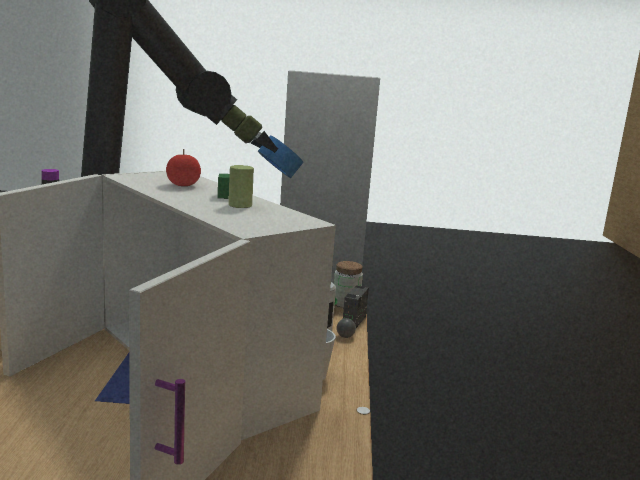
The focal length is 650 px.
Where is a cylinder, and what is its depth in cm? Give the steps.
Position in the image: (241, 186)
Edges: (240, 207), (241, 165)
Span in the image = sqrt((241 - 240)^2 + (207 - 165)^2) = 42 px
Actual span ≈ 6.7 cm
Distance from the camera = focal length * actual span / span in the image = 650 * 6.7 / 42 = 103.7 cm
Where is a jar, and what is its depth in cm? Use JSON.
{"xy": [346, 279], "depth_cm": 146.2}
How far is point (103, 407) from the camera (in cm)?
101.5
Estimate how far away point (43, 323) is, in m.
1.128
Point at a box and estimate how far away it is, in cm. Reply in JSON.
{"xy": [356, 304], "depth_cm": 135.9}
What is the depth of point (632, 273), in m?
4.879
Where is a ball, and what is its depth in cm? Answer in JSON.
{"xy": [346, 328], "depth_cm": 131.2}
